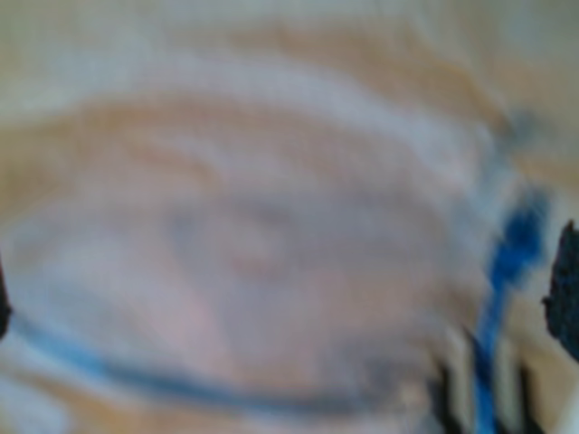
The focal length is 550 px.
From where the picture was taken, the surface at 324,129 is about 23.6cm away.
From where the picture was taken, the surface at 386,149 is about 23.9cm away.
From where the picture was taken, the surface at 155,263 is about 30.1cm away.
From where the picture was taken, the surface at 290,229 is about 27.6cm away.
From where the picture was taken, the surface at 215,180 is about 26.2cm away.
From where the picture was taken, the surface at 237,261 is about 29.4cm away.
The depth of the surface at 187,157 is 25.5cm.
